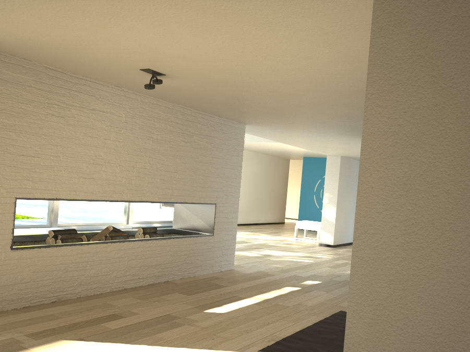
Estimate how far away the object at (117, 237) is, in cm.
483.9
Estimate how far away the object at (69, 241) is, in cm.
434.9
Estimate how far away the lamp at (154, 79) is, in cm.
366.8
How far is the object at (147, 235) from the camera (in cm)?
533.3
